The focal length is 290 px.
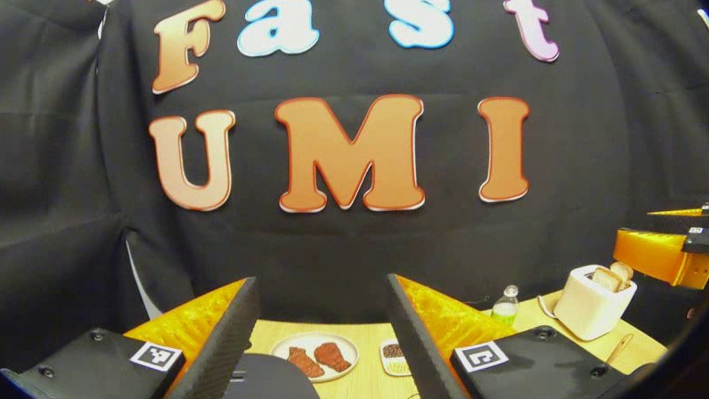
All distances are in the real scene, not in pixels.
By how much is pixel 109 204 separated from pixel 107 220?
6.8cm

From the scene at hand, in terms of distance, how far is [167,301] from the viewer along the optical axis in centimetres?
89.6

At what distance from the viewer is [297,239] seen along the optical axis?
2.349 ft

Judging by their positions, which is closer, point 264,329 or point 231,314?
point 231,314

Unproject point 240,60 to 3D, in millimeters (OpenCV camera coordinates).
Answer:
(-312, -433, 651)

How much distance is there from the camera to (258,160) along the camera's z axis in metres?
0.691

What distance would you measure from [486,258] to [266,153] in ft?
2.182

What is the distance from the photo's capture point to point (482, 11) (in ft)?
1.946

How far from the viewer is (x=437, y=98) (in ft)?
2.080

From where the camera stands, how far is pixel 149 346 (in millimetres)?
64

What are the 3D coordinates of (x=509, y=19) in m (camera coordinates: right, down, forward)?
(0.492, -0.572, 0.592)

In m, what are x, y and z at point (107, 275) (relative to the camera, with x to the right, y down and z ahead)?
(-0.813, 0.343, 0.667)

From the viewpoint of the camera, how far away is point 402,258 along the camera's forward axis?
719 mm

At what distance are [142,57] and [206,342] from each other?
3.401 ft

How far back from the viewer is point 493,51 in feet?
2.002

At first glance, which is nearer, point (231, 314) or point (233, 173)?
point (231, 314)

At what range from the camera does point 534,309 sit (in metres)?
0.672

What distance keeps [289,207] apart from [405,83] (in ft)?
1.491

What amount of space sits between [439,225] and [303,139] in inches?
16.44

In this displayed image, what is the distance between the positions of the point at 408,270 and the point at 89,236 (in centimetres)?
96.2

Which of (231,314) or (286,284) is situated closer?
(231,314)
